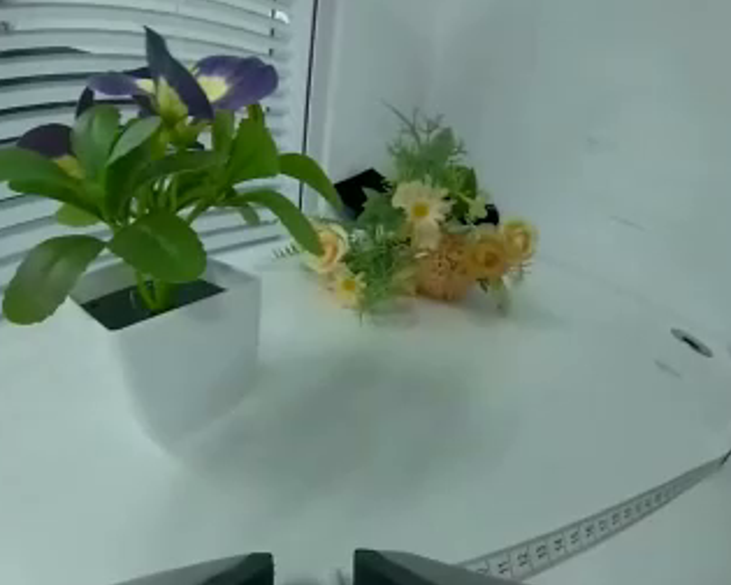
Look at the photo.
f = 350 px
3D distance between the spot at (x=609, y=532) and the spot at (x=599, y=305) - 37.8 centimetres
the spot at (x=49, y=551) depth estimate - 7.0 centimetres
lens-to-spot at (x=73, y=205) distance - 8.9 centimetres
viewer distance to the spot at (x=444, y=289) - 31.8 centimetres
